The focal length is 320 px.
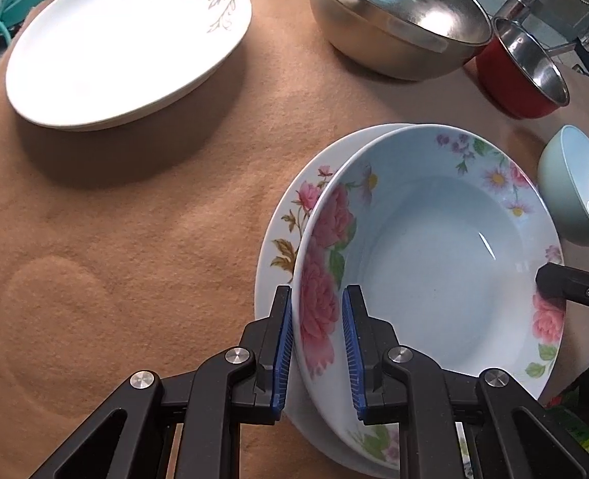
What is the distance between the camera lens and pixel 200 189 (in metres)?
0.16

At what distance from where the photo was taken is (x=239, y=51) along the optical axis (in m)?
0.19

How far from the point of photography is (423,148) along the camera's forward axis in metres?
0.15

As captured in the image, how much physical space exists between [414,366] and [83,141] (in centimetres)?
19.8

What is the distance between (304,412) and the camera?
117 mm

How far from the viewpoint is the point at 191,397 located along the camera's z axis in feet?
0.22

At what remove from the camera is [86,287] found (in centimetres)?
13.6

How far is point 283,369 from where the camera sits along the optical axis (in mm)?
85

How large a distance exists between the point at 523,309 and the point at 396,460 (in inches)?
4.88

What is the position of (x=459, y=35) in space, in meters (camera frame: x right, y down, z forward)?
(0.128, -0.159, 0.184)

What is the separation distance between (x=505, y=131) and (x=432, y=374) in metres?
0.26

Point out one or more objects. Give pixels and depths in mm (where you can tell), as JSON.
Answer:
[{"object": "red pot", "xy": [526, 73]}, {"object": "tan mat", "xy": [121, 256], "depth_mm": 144}, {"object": "white leaf-pattern plate", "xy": [123, 42], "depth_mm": 172}, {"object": "pale green bowl", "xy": [581, 185]}, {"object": "steel bowl", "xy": [397, 10]}, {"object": "deep floral plate", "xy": [433, 242], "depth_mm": 167}]

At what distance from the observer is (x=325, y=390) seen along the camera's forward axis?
111 mm

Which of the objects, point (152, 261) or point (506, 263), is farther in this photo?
point (506, 263)

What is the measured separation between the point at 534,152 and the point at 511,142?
3.9 cm

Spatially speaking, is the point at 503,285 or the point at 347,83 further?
the point at 347,83

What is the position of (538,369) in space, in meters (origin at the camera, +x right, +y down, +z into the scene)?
(0.143, 0.083, 0.135)

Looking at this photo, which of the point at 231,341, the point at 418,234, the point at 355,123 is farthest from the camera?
the point at 355,123
